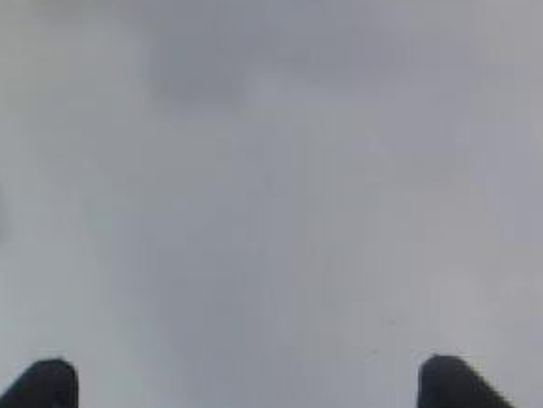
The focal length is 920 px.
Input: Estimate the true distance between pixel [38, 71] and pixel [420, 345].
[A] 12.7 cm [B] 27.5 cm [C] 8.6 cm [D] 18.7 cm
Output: A
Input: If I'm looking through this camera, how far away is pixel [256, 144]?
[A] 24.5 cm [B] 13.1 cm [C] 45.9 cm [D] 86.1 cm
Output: A
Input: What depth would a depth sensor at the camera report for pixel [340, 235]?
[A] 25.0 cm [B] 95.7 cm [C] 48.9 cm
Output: A
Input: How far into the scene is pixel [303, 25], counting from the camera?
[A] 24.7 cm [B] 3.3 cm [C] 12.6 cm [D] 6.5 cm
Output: A
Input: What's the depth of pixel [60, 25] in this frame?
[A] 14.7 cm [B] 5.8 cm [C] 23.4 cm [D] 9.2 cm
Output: C
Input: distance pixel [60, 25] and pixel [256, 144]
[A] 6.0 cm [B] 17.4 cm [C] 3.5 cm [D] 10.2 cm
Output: A
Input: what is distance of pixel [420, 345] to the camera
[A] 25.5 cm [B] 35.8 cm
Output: A
